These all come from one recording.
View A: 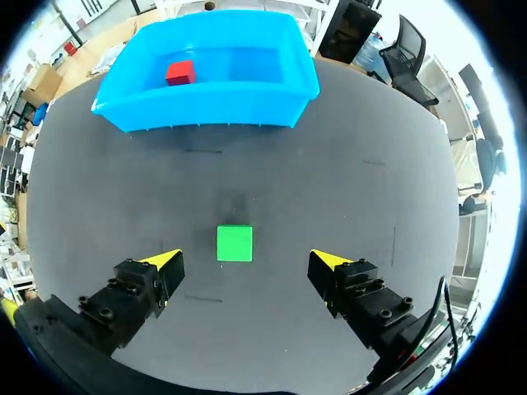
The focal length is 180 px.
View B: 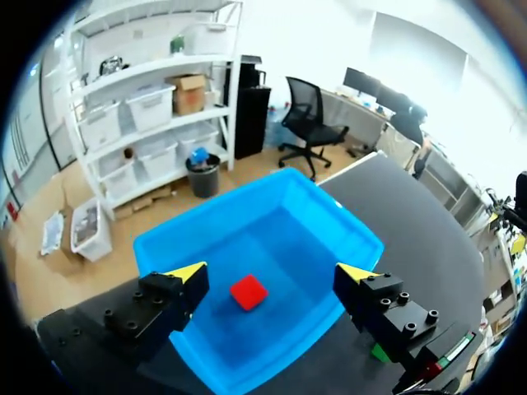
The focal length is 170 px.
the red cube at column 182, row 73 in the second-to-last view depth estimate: 153 mm
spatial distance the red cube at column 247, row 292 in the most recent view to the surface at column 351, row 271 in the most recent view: 114 mm
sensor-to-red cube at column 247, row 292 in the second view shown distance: 157 mm
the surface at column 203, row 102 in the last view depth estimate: 958 mm
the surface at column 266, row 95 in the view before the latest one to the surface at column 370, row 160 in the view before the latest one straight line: 155 mm
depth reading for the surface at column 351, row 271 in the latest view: 83 mm
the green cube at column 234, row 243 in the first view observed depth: 135 mm
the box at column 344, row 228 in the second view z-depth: 206 mm
